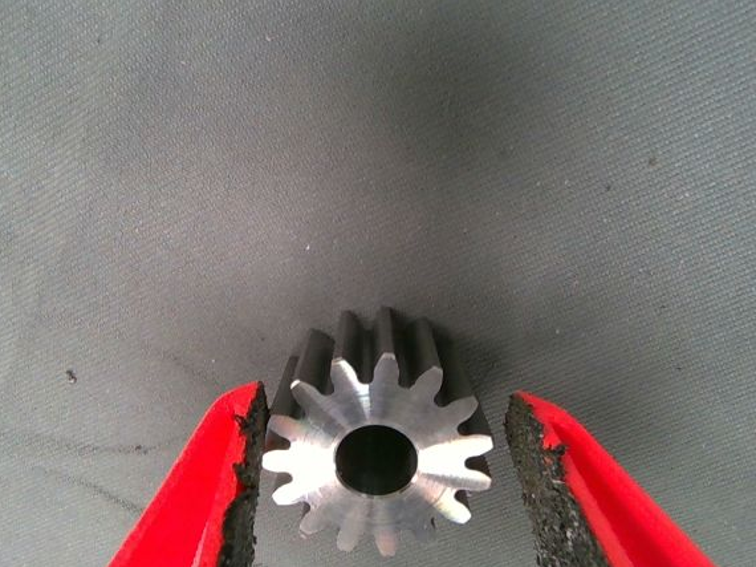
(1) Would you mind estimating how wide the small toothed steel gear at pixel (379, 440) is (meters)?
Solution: 0.037 meters.
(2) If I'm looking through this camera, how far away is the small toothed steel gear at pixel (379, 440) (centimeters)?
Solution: 9.5 centimeters.
